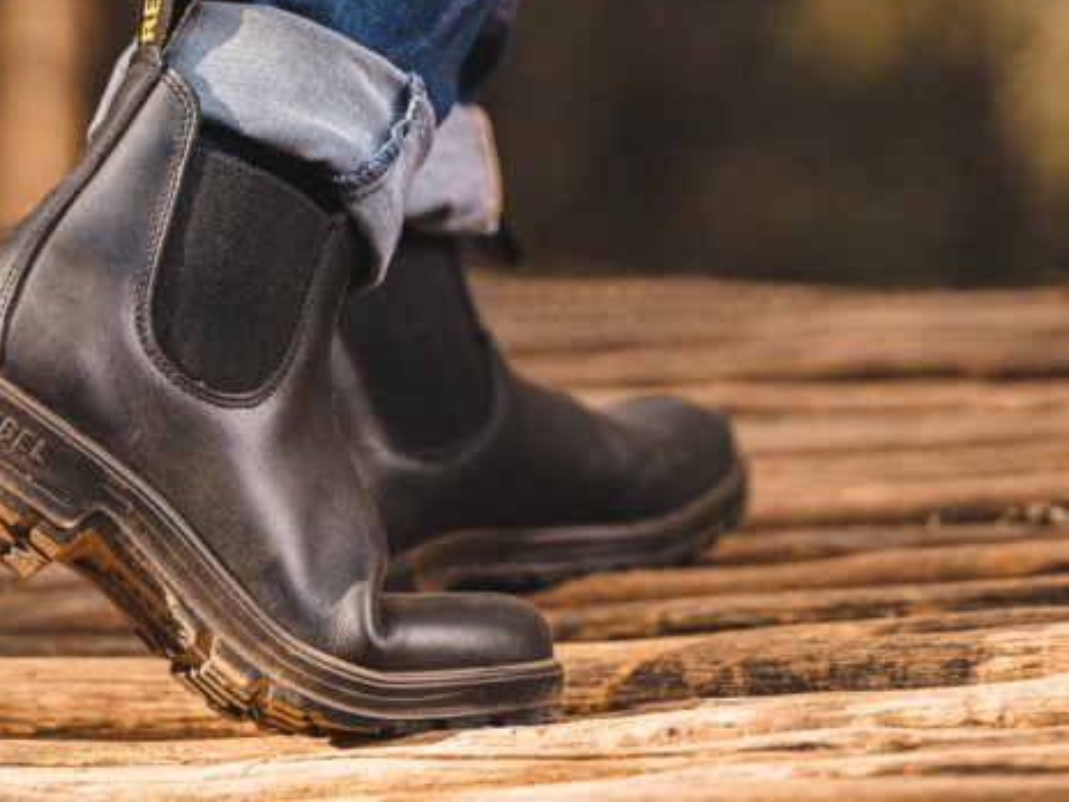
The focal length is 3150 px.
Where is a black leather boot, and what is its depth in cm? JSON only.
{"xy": [187, 434], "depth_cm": 117.4}
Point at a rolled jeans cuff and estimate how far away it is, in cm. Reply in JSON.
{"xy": [312, 107], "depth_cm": 117.2}
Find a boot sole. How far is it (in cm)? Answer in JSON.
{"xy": [143, 556], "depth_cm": 116.2}
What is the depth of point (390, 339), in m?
1.37
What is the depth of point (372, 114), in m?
1.18
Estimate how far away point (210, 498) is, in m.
1.17
